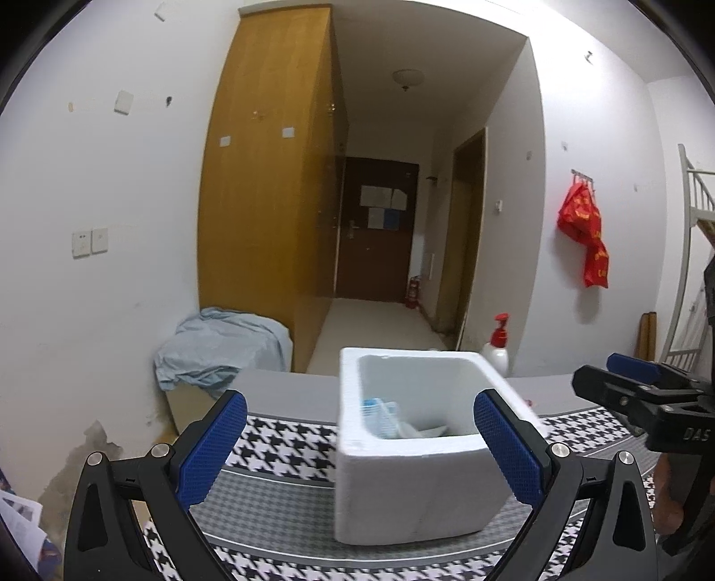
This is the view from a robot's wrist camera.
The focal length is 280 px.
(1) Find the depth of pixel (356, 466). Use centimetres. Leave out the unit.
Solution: 16.7
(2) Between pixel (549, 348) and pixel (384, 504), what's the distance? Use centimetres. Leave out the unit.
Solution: 165.3
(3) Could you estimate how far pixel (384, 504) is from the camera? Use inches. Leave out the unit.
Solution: 7.2
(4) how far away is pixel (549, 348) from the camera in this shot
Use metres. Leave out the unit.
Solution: 1.379
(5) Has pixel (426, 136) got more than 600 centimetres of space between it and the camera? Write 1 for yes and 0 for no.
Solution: 0
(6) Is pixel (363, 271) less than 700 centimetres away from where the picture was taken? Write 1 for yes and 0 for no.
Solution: 1
